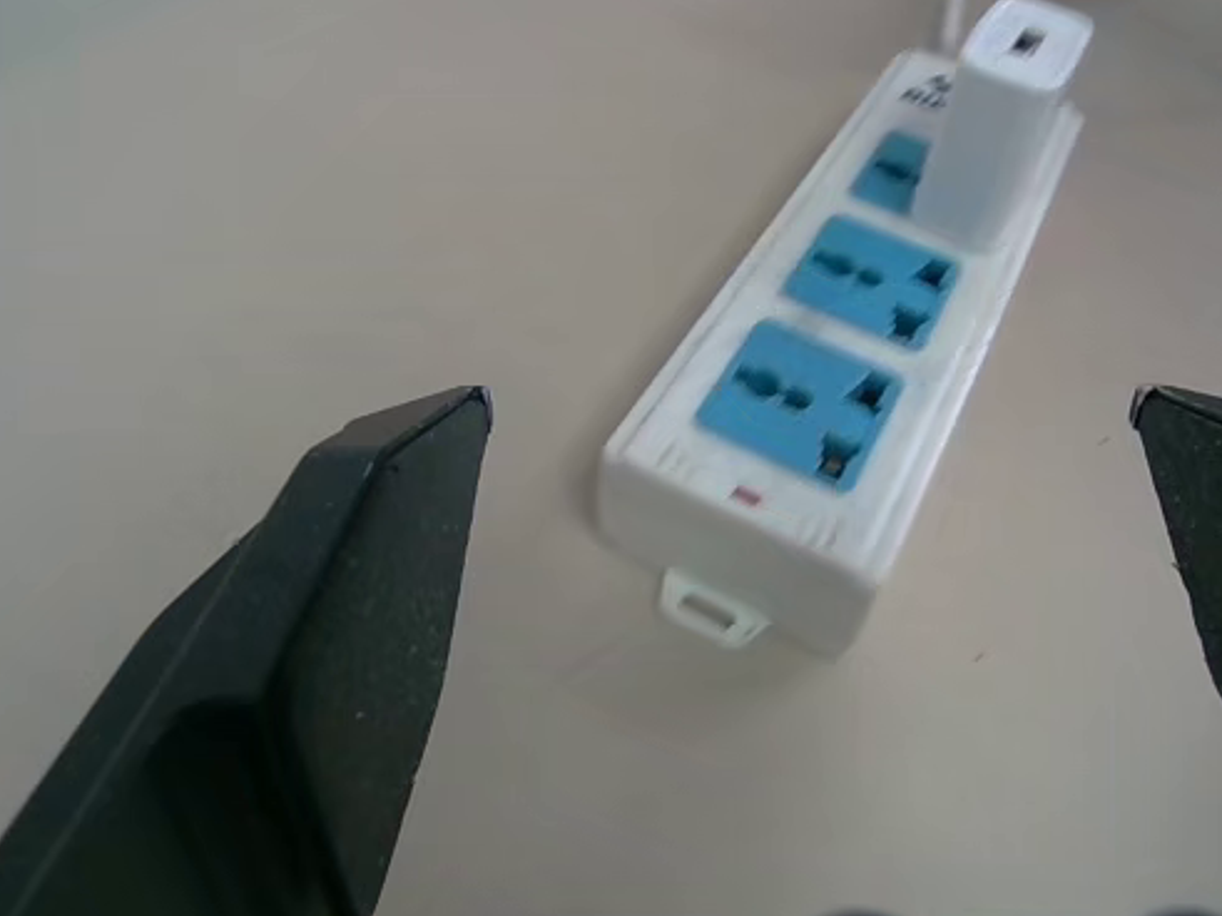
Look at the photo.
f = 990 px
**Question:** Does the white charger measure under 40 millimeters across?
**Answer:** yes

**Question:** Which direction in the image, down or up, should the power strip be moved toward the white charger?
**Answer:** up

**Question:** Compared with the white charger, which side is the power strip on in the image, left or right?
**Answer:** left

